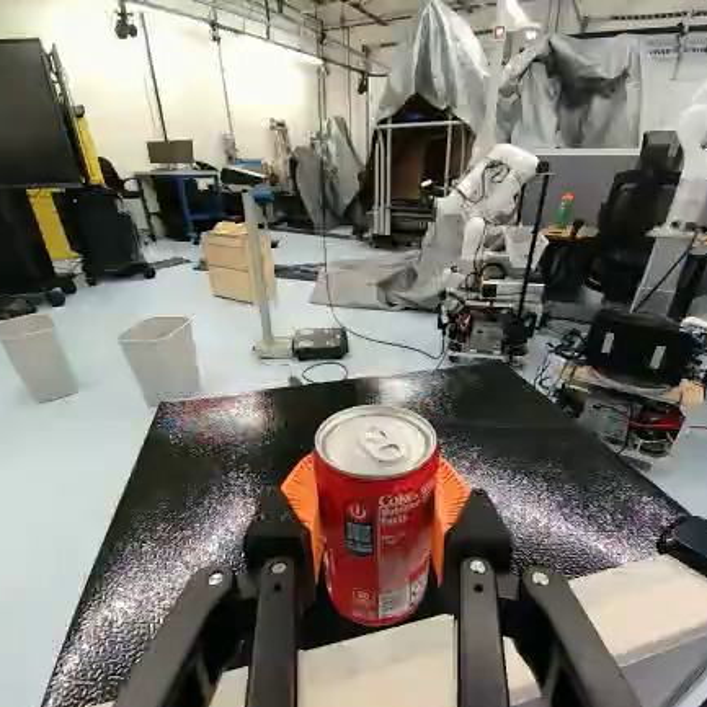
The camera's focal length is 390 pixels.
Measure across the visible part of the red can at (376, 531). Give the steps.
True span ≈ 11.4 cm
Endpoints: (376, 405), (376, 624)
Span in pixels = 624 − 405 = 219 px
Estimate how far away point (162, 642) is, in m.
0.10
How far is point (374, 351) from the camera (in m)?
2.62
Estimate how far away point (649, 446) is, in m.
1.54
